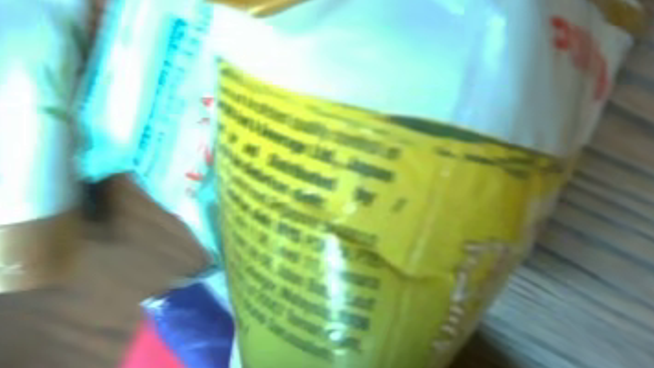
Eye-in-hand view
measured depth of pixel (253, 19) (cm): 6.1
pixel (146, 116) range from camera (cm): 17.1
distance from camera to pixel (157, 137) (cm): 16.9
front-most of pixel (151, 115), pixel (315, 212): pixel (315, 212)
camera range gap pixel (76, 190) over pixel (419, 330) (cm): 15.1
